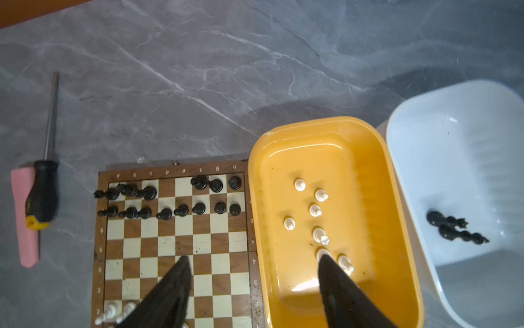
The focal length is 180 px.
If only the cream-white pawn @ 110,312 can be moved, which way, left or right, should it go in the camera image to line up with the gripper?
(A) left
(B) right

(B)

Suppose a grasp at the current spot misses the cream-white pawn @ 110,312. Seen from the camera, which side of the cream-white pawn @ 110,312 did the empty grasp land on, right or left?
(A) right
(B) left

(A)

